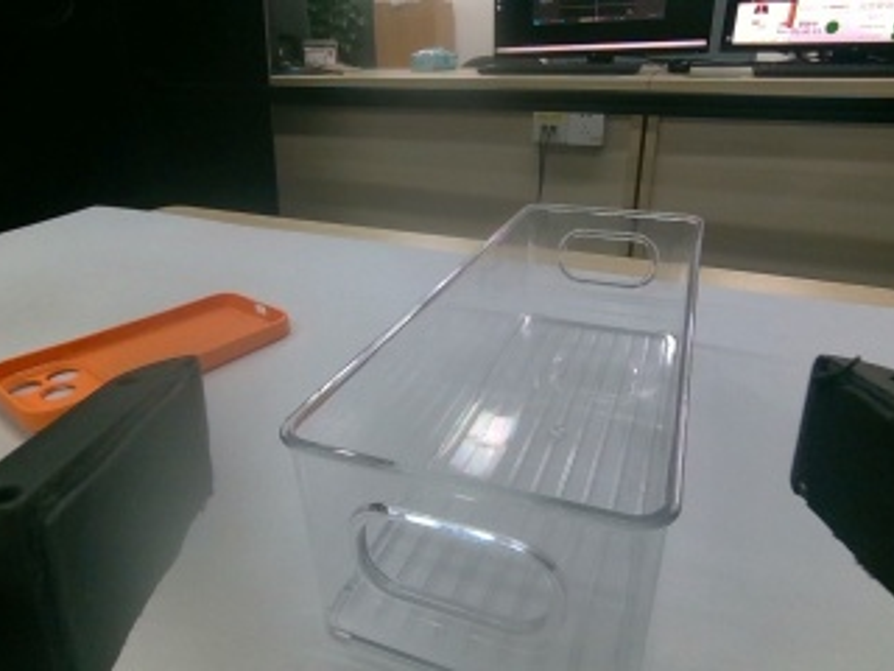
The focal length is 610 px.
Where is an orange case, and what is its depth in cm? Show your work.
Location: (37, 384)
Opposite edges: (2, 401), (277, 309)
Apparent span = sqrt((277 - 2)^2 + (401 - 309)^2) = 290 px
Actual span: about 15.5 cm
Distance = focal length * actual span / apparent span = 610 * 15.5 / 290 = 32.6 cm
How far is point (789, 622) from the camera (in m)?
0.188
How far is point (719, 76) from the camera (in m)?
1.378
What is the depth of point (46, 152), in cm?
127.9
